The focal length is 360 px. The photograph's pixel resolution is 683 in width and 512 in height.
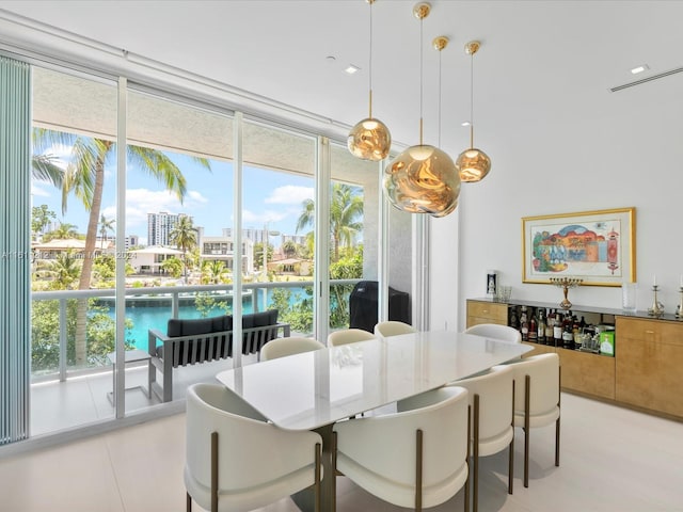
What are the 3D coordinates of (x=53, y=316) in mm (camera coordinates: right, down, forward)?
(-2518, 528, 3131)

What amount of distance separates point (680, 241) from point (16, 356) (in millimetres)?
5564

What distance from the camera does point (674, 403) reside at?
9.89 feet

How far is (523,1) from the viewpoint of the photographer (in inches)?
81.6

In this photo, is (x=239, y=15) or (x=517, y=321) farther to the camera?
(x=517, y=321)

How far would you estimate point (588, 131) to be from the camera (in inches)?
152

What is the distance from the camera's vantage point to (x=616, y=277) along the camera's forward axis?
12.1ft

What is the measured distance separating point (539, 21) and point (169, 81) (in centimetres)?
287

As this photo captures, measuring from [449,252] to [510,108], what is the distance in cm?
215

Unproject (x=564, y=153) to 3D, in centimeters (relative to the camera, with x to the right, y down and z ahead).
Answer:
(252, -117, 405)

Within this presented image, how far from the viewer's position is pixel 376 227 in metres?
4.92

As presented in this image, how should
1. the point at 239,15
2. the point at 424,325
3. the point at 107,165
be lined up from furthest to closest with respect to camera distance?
the point at 424,325
the point at 107,165
the point at 239,15

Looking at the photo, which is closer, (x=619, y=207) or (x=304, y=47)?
(x=304, y=47)

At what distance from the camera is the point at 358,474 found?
1591mm

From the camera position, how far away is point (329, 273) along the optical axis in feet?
14.0

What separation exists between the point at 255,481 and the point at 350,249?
339 cm

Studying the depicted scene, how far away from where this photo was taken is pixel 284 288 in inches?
168

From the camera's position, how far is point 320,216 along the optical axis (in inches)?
164

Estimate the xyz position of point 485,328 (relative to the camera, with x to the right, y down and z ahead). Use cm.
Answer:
(134, 67, 335)

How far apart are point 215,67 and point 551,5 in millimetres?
2367

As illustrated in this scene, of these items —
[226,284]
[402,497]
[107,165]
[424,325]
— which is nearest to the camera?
[402,497]

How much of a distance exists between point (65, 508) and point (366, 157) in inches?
104

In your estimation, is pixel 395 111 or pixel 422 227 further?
pixel 422 227
